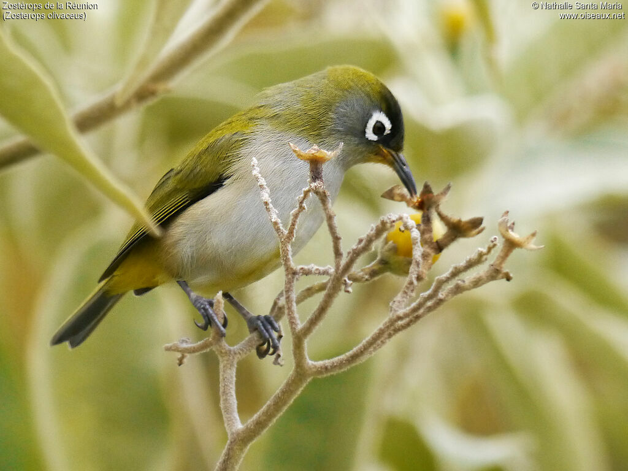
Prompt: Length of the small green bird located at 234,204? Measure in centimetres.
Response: ~10.6 cm.

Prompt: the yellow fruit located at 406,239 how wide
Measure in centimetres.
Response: ~1.3 cm.

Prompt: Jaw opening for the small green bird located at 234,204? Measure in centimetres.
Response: ~3.7 cm.

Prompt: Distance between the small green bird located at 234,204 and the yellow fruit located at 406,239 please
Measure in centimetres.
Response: ~5.0 cm.

